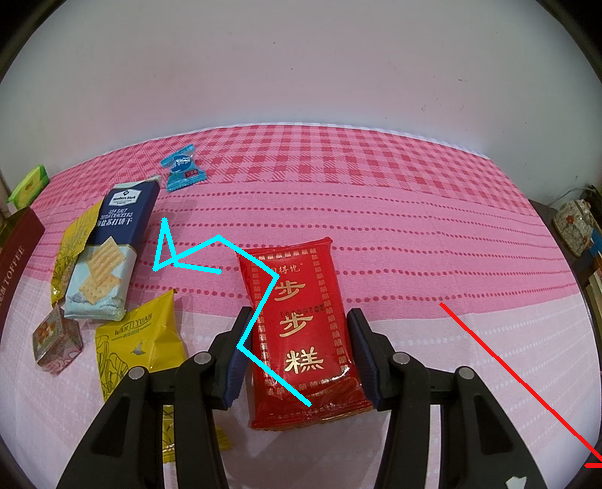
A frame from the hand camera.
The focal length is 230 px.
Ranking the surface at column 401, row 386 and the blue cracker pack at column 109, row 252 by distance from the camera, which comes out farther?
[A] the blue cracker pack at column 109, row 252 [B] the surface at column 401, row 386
A
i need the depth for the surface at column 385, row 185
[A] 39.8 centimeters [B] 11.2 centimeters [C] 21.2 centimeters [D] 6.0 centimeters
C
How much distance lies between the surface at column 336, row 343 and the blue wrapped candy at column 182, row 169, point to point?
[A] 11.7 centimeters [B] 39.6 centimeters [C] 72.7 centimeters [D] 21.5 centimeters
D
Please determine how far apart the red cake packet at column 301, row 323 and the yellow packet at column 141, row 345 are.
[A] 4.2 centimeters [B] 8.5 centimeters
B
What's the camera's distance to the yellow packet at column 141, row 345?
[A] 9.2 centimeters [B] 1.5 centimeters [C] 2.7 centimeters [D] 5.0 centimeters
A
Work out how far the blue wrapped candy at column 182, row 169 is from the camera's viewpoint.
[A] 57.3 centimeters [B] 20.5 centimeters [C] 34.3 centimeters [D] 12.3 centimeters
B
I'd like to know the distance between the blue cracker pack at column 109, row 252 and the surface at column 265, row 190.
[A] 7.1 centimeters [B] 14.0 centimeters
B
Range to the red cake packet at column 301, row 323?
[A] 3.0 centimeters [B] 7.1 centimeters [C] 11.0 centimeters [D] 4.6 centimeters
C
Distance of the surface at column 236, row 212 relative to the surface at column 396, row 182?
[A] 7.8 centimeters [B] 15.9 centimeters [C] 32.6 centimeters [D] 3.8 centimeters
B
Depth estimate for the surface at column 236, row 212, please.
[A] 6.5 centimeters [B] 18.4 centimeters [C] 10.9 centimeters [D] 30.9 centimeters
B
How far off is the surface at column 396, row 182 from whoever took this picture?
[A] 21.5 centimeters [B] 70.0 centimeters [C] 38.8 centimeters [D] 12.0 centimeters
A
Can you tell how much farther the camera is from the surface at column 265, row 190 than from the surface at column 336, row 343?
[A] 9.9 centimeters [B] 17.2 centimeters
A
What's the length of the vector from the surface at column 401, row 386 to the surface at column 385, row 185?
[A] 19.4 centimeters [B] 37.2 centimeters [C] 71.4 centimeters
A
